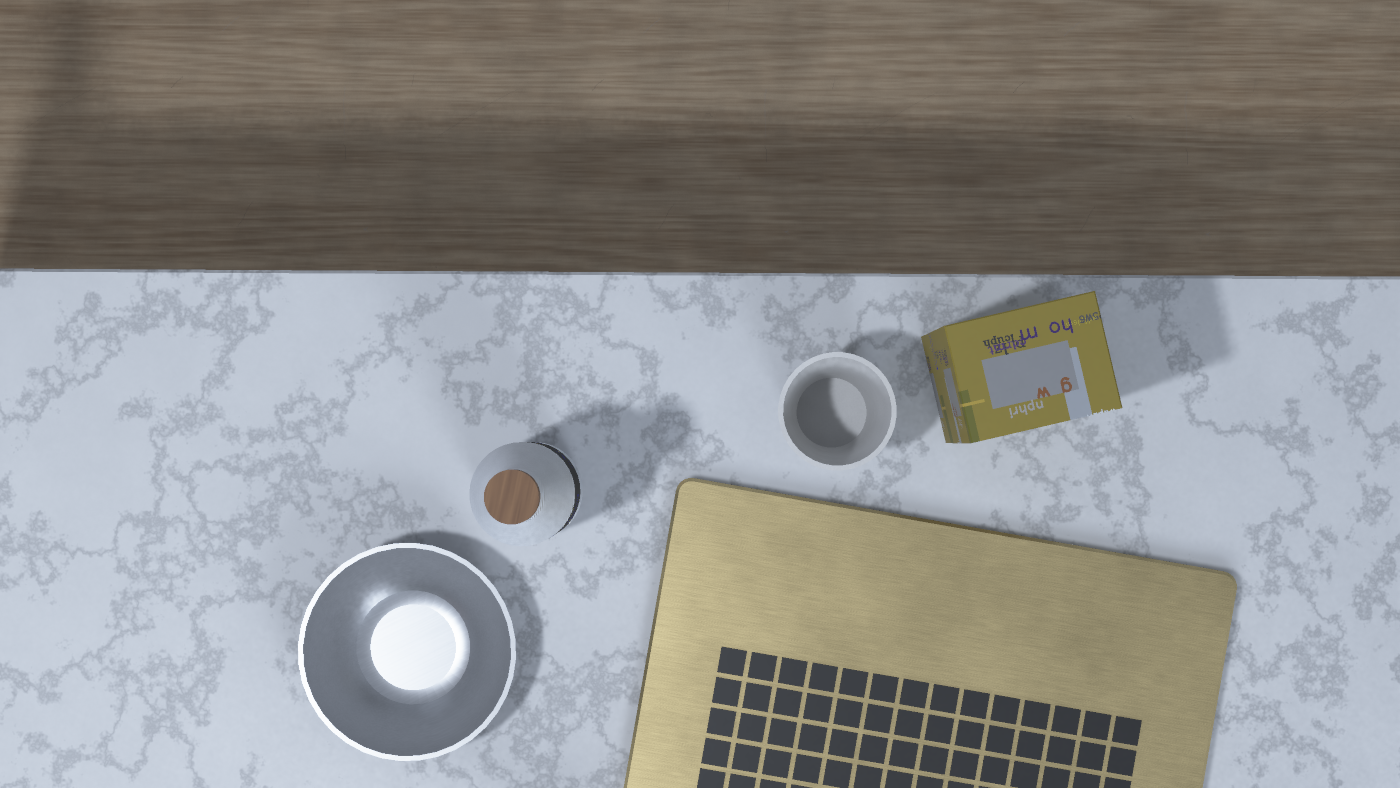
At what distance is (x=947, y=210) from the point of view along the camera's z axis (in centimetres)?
269.8

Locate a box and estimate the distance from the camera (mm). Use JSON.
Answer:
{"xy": [1021, 369], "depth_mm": 1688}

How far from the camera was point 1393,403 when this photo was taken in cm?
186.5

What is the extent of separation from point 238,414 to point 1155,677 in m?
0.591

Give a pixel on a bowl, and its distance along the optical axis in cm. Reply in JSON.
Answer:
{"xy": [407, 651], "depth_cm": 185.8}

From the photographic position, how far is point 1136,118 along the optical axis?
8.858 feet

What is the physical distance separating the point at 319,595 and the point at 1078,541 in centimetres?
46.9

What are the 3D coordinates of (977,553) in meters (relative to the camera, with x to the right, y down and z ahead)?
(0.171, 0.098, 1.851)

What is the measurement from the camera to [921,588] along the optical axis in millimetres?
1851

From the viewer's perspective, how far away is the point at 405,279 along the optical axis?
6.121ft

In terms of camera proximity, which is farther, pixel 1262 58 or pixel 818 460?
pixel 1262 58

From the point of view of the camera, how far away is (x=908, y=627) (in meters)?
1.850

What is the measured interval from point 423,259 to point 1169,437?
100.4cm

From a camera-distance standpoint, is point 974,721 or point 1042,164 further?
point 1042,164

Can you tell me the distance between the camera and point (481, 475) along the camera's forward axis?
1710 millimetres

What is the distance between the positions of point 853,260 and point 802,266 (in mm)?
46

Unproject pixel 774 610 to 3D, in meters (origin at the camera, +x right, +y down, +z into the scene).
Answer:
(0.046, 0.134, 1.850)

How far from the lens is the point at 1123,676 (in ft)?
6.069
